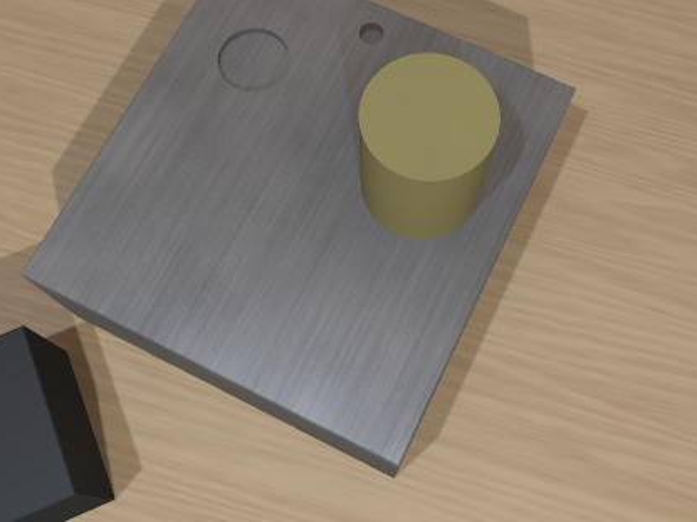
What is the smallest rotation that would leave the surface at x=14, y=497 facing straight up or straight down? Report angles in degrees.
0

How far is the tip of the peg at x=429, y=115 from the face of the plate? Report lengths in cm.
4.9

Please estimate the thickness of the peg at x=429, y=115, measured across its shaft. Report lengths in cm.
3.8

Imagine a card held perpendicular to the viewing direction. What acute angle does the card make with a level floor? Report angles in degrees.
17

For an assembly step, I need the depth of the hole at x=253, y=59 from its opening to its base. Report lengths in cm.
0.3

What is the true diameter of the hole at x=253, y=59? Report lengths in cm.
2.4

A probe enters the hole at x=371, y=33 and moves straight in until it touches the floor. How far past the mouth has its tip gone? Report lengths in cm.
0.5

